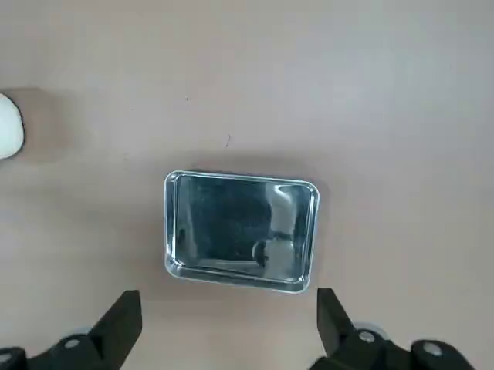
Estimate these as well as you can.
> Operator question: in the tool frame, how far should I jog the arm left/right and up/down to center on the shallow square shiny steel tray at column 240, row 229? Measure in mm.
Move 6 millimetres to the left and 66 millimetres down.
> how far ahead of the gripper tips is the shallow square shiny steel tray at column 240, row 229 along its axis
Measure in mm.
376 millimetres along the approach axis.
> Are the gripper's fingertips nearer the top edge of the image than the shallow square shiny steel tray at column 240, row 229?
No.
